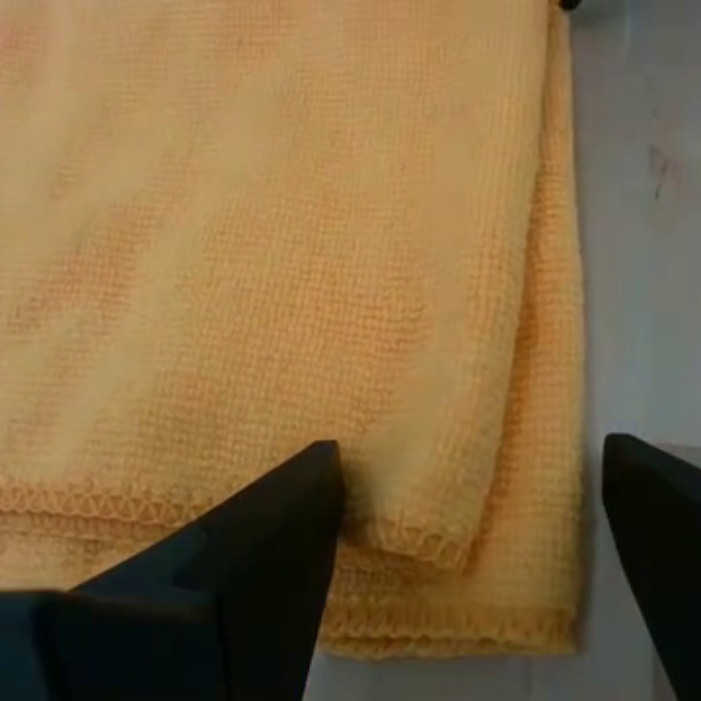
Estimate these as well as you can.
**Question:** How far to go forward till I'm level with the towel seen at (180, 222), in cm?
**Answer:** 3.5

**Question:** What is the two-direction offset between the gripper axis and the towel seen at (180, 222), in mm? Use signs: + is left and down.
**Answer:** (57, -37)

